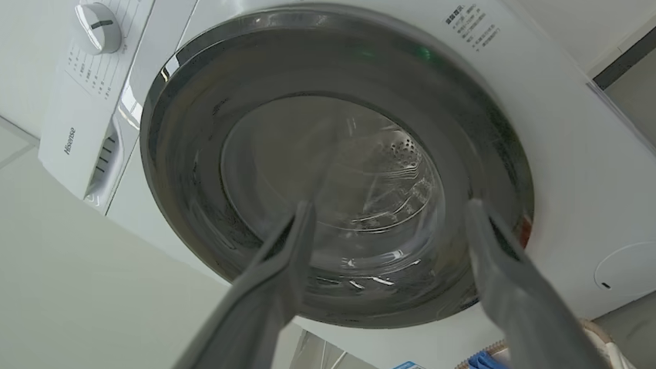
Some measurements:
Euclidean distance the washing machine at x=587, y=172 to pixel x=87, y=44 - 59.3 centimeters
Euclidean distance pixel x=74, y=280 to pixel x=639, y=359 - 138.2 centimeters
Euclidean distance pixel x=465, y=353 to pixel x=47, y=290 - 113.6 centimeters
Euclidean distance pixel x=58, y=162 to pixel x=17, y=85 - 94.1 centimeters
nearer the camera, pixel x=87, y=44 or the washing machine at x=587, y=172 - the washing machine at x=587, y=172
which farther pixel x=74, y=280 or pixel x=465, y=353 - pixel x=74, y=280
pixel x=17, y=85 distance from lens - 132.5 centimeters
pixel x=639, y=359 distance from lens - 47.9 centimeters
